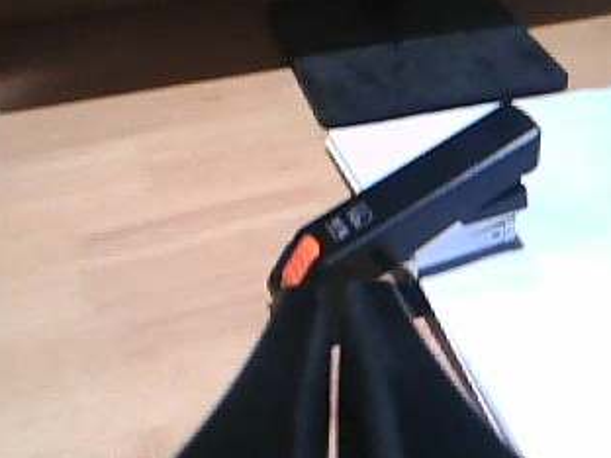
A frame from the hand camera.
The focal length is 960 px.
Which is closer to where the photo was taken from, the surface at x=232, y=443 or the surface at x=443, y=159?
Answer:
the surface at x=232, y=443
Compute the depth of the surface at x=65, y=320 in camera coordinates. Round it.
Answer:
49 cm
The surface at x=478, y=370 vs the surface at x=281, y=239: is the first one farther from the camera? Write 1 for yes and 0 for no.
Answer:
0
